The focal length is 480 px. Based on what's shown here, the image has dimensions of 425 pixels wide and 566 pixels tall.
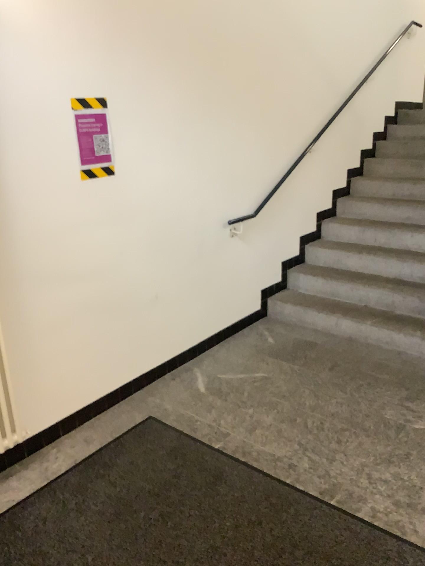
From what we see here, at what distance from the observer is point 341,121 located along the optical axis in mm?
4238

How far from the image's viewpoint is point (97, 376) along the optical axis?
2604 millimetres

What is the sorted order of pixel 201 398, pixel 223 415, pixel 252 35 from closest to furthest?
pixel 223 415, pixel 201 398, pixel 252 35

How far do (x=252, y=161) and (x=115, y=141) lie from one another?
1.26 metres

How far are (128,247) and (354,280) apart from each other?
6.46 feet

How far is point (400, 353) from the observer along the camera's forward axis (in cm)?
316

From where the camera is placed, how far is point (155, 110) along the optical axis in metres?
2.59

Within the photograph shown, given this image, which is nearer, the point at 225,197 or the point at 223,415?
the point at 223,415

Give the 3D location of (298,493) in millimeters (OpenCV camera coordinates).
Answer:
(368, 914, 2008)

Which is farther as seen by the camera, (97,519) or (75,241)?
(75,241)

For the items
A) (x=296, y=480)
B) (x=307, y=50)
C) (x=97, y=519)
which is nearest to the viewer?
(x=97, y=519)

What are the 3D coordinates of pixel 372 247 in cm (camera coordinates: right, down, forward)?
(133, -24, 395)

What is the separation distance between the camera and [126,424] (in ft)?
8.20

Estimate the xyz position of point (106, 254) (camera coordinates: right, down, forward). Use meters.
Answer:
(-0.56, -0.12, 2.51)

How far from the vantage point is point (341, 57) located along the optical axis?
4207 millimetres

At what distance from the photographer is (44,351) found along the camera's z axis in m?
2.29

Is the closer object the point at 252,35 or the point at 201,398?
the point at 201,398

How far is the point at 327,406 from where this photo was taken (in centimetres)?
262

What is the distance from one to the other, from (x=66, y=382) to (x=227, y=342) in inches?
51.9

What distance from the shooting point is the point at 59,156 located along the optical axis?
219 cm

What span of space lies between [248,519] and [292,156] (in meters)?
2.78

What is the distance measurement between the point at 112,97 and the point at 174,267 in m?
1.06

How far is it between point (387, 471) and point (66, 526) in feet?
4.56
